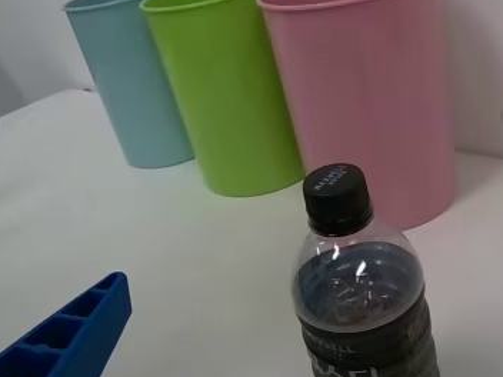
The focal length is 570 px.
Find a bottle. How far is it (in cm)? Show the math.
Position in the image: (366, 334)
Edges: (302, 332), (429, 312)
Apparent size = sqrt((429 - 302)**2 + (332 - 312)**2) = 129 px
Actual size ~ 6.5 cm
Distance = focal length * actual size / apparent size = 570 * 6.5 / 129 = 28.7 cm
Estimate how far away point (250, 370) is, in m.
0.400
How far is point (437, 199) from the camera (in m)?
0.516
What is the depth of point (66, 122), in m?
0.963
